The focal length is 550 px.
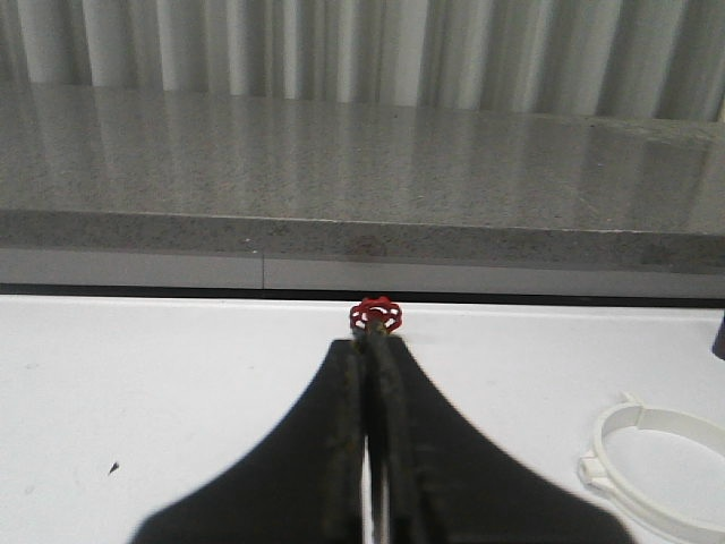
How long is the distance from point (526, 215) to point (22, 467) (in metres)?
0.512

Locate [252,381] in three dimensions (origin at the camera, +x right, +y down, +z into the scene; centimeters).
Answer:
(-9.6, 11.6, 47.9)

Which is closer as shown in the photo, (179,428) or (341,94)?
(179,428)

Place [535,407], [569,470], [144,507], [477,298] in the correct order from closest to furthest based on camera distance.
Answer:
[144,507], [569,470], [535,407], [477,298]

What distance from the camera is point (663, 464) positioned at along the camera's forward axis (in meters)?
0.427

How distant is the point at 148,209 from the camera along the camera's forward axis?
0.559m

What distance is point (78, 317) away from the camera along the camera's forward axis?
54.7 cm

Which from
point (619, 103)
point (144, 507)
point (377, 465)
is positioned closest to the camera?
point (377, 465)

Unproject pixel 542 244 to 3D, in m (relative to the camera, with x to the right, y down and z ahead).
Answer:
(0.189, -0.003, 0.590)

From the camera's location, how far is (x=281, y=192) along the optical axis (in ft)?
2.071

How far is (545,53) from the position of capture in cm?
106.7

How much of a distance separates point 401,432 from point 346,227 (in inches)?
19.31

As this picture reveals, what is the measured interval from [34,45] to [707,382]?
116.0 centimetres

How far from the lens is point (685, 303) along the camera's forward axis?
649mm

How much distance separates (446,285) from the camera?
24.18 inches

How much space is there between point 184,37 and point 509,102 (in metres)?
0.638

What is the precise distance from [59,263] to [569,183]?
618mm

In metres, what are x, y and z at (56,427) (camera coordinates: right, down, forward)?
(-0.229, 0.135, 0.417)

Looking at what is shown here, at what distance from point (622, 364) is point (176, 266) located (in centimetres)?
45.7

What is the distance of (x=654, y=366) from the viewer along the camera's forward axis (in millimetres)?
540

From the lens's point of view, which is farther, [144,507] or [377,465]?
[144,507]

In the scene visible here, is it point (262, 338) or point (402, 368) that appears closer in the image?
point (402, 368)

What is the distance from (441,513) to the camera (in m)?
0.060
